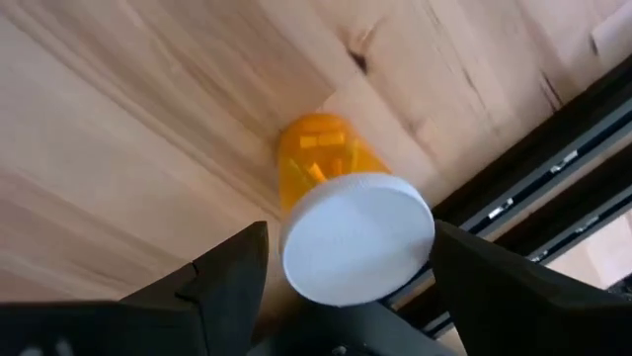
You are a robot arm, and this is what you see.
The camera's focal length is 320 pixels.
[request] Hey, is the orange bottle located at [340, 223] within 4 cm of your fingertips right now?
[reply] yes
